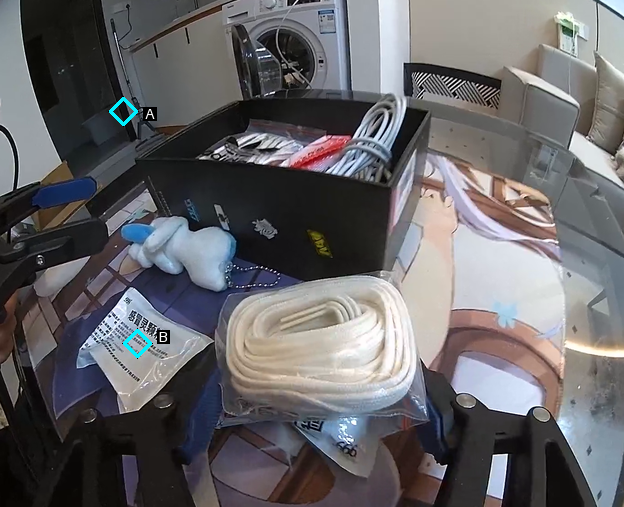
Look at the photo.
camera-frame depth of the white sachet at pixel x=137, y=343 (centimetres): 13.3
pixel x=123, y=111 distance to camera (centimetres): 168.6
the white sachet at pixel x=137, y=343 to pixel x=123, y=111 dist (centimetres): 245.6
